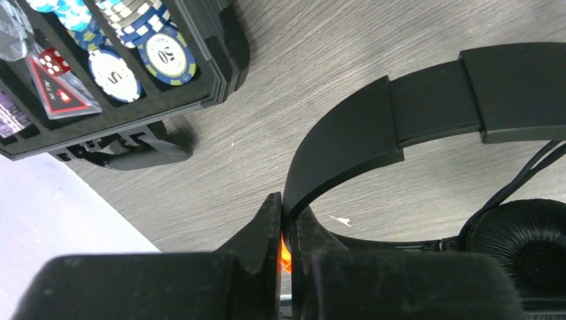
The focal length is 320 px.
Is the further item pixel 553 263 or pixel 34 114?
pixel 34 114

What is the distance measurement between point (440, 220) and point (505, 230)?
0.354ft

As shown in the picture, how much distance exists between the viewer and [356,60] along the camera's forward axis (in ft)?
0.677

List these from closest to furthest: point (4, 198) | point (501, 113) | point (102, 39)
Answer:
1. point (501, 113)
2. point (102, 39)
3. point (4, 198)

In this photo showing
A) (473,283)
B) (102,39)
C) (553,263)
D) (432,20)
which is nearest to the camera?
(473,283)

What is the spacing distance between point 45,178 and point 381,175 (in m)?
0.493

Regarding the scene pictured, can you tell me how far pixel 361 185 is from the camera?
0.269m

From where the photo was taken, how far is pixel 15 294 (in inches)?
16.36

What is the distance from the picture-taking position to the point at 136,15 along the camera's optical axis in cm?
17.2

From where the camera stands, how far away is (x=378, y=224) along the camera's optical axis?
11.42 inches

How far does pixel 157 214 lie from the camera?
42.3cm

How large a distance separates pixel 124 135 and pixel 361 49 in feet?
0.643

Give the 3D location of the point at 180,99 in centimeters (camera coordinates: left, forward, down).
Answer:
(6.8, 21.4, -4.1)

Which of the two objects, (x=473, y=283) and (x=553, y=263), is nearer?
(x=473, y=283)

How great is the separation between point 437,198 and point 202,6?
0.217 meters

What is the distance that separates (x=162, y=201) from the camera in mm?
399

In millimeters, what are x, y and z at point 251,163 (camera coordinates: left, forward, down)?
(30, 300, 4)

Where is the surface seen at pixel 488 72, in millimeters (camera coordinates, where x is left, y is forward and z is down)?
(-48, 72, -20)

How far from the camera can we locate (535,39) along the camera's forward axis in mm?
165

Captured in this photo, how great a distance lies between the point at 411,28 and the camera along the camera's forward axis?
0.184 m

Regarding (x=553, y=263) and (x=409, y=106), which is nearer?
(x=409, y=106)

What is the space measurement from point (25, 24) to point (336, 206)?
0.891 feet
